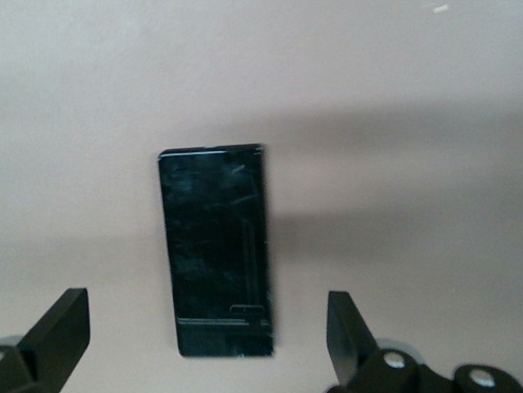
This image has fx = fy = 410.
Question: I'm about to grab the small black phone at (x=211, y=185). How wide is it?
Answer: 0.069 m.

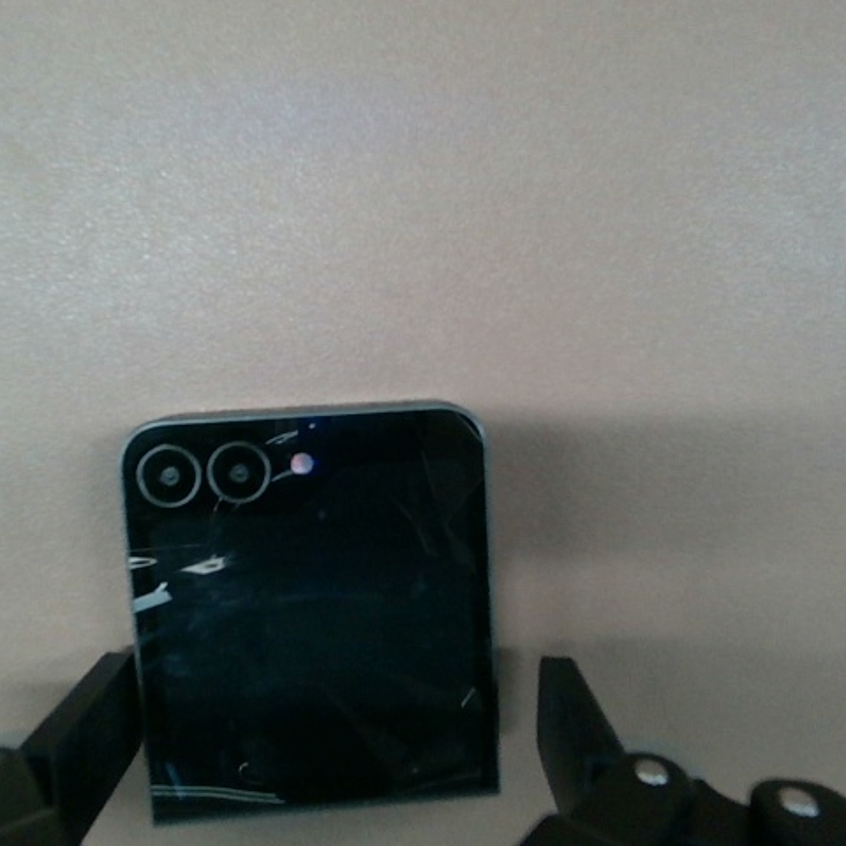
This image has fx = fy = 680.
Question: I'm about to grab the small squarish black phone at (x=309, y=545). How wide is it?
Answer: 0.071 m.

